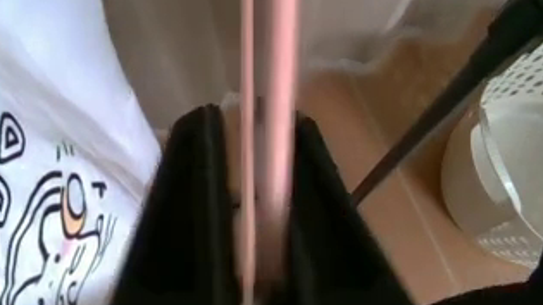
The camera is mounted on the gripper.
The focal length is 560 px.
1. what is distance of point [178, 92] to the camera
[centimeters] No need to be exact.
I'd estimate 86 centimeters.
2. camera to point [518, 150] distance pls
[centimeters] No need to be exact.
I'd say 118 centimeters.
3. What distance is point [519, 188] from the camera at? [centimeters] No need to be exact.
It's roughly 117 centimeters from the lens.
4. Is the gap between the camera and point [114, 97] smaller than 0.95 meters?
Yes.
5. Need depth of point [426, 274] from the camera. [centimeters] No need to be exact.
112 centimeters from the camera.
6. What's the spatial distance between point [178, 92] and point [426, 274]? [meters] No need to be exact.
0.60 meters or so.
